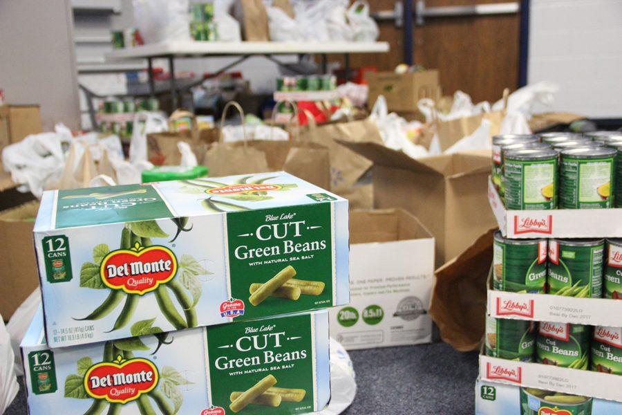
Question: Estimate depth: the can on shelf @ (587, 178).
Answer: About 1.23 m

Question: Find the real distance, not the image one, between the spot at pixel (162, 243) and the canned green beans can @ (531, 179).
Answer: About 0.52 m

Question: please estimate depth for the canned green beans can @ (531, 179)
Answer: About 1.25 m

Question: is the spot at pixel (27, 262) closer than 4 m to the camera
Return a boolean.
Answer: True

